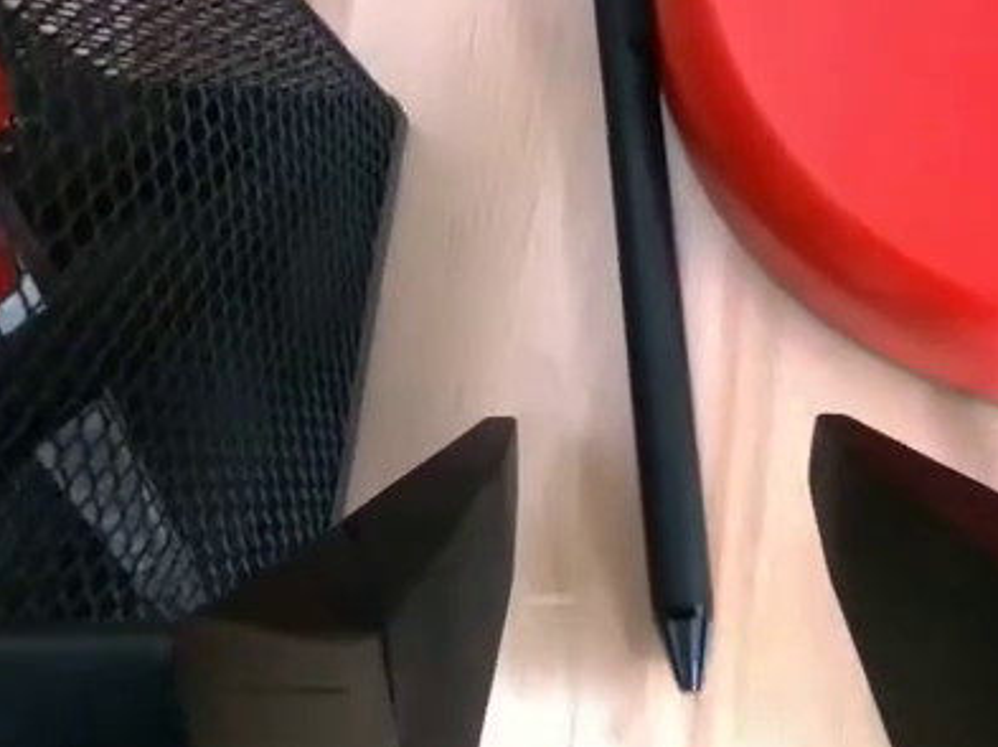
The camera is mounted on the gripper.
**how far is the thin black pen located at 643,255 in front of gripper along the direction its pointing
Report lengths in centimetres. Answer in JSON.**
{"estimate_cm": 3.3}

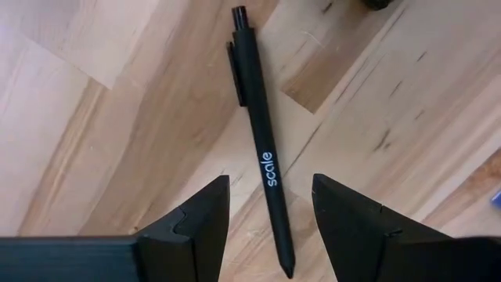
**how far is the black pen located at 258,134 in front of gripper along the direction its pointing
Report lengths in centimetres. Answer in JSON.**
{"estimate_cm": 2.1}

